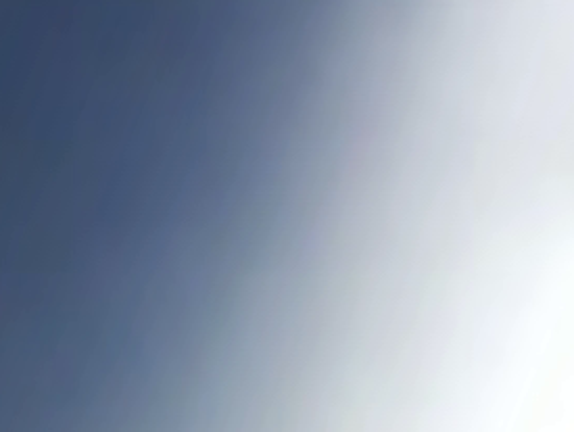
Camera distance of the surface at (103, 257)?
9.9 cm or so.
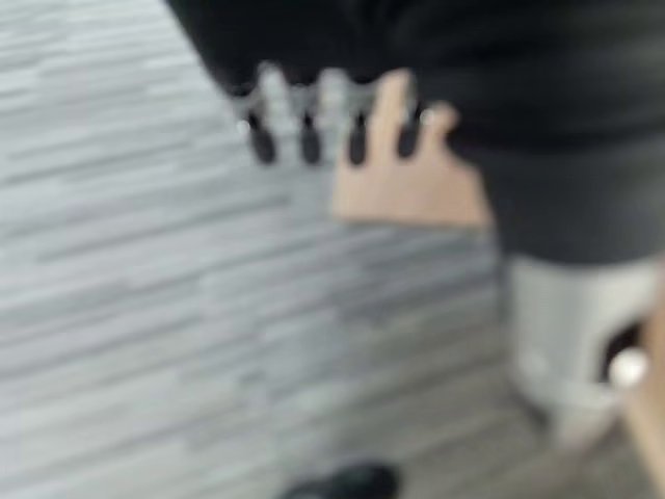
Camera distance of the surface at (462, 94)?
9.5 cm or so.
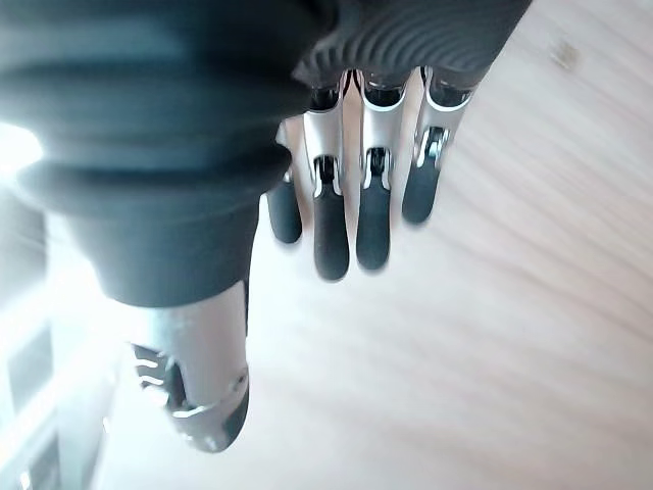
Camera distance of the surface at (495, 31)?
7.5 cm or so.
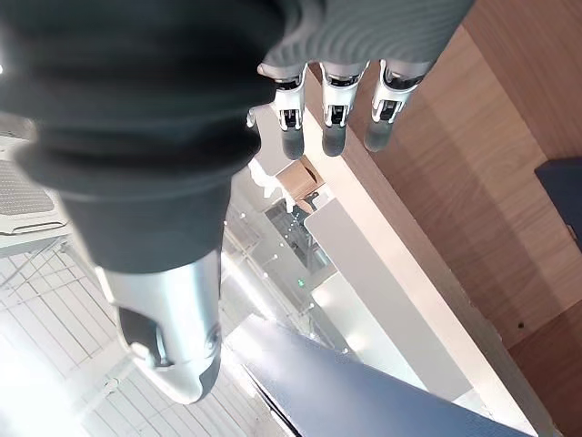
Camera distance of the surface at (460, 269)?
43.0 cm or so.
